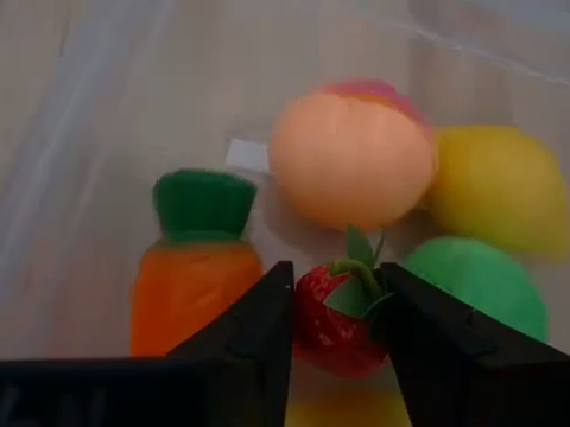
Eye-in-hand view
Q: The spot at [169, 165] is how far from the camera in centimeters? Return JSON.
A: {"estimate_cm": 15.4}
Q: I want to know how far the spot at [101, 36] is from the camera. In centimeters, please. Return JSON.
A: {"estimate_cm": 16.5}
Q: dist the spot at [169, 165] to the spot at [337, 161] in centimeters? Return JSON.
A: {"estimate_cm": 7.5}
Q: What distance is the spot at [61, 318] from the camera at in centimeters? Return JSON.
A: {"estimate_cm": 13.5}
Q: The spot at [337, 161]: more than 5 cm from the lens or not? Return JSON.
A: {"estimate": true}
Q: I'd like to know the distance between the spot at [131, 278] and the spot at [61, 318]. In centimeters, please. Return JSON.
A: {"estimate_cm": 2.6}
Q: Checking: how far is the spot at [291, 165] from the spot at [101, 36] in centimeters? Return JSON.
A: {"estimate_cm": 11.1}
